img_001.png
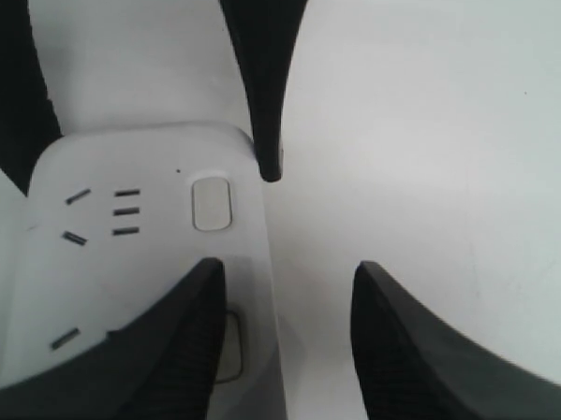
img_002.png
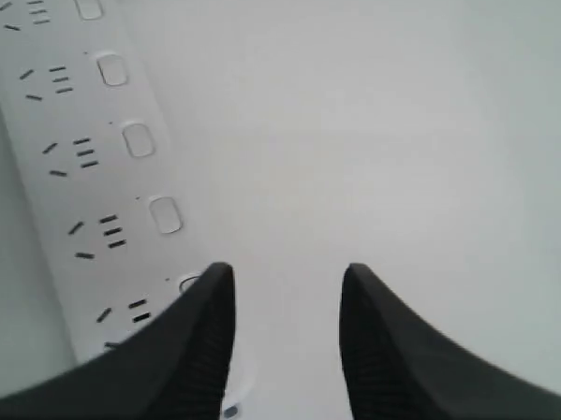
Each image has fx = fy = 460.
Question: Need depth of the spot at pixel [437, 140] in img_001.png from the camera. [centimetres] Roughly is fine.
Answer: 17

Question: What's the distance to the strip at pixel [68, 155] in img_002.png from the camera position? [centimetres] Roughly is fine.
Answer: 23

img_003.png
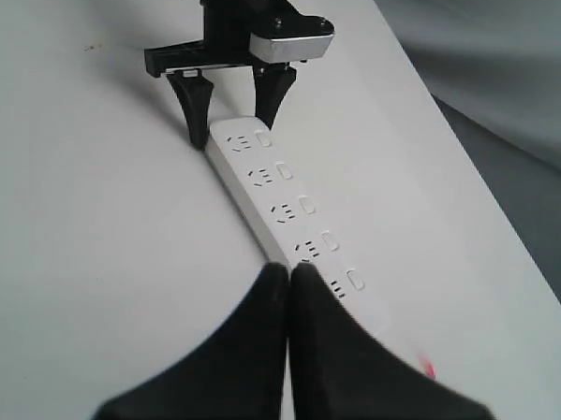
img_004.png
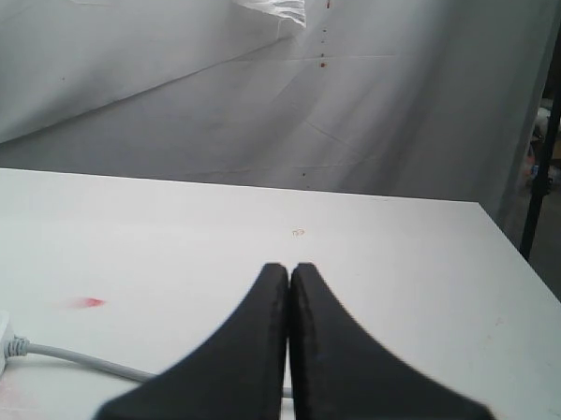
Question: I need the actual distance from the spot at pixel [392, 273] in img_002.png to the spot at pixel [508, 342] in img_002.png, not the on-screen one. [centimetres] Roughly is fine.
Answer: 8

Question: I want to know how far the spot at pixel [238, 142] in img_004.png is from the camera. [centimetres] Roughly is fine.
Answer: 96

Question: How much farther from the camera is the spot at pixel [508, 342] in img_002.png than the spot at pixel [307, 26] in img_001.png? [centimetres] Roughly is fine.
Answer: 9

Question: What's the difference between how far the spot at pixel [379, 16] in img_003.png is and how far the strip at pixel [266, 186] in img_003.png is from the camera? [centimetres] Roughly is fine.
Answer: 42

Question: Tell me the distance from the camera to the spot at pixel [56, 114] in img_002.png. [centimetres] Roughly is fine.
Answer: 23

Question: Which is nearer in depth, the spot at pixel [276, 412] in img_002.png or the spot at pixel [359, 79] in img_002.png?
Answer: spot at pixel [276, 412] in img_002.png

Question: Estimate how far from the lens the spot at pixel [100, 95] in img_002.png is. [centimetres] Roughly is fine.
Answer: 24

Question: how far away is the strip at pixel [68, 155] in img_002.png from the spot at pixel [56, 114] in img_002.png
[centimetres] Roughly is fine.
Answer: 2

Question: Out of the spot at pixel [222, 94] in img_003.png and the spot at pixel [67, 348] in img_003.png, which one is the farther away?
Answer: spot at pixel [222, 94] in img_003.png

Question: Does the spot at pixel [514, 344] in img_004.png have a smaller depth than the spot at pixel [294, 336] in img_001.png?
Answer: No.

